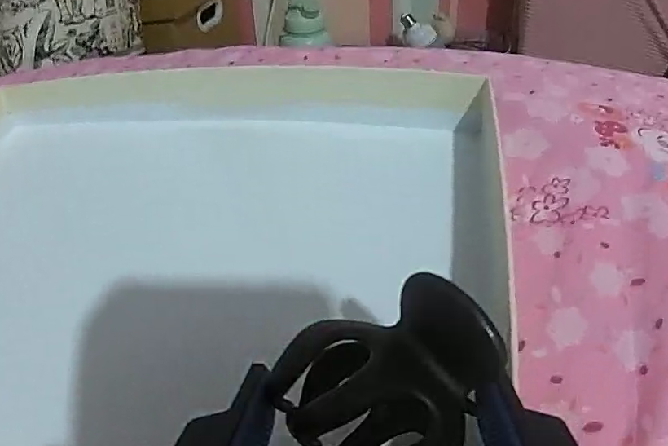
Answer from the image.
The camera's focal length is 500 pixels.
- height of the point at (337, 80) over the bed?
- around 0.02m
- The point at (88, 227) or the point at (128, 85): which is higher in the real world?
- the point at (128, 85)
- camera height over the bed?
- around 0.14m
